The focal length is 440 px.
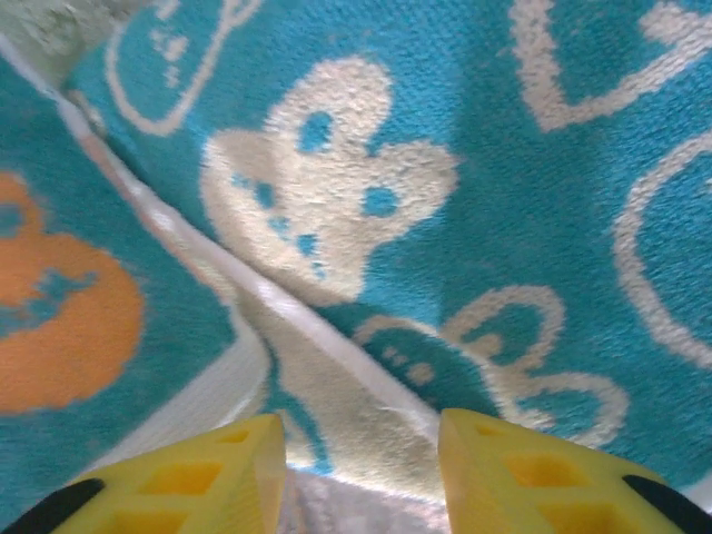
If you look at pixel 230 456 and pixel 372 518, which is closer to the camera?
pixel 230 456

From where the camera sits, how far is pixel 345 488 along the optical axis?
0.120 m

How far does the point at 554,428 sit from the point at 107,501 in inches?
3.28

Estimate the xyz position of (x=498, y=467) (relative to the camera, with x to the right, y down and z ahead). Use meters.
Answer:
(0.022, 0.031, 0.067)

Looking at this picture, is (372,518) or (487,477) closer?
(487,477)

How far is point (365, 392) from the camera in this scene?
10.8cm

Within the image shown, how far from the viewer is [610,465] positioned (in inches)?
2.60

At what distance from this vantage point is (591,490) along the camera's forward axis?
60 mm

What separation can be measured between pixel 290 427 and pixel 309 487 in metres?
0.025

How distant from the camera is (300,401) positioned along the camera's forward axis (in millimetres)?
111

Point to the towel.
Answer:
(445, 145)

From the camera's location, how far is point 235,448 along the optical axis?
0.075 meters

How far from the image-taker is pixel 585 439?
0.090m

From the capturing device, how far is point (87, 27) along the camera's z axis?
15.2 centimetres

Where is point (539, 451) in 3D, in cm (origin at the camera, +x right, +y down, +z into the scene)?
(3.0, 3.1, 7.2)

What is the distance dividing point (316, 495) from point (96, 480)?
0.239 feet
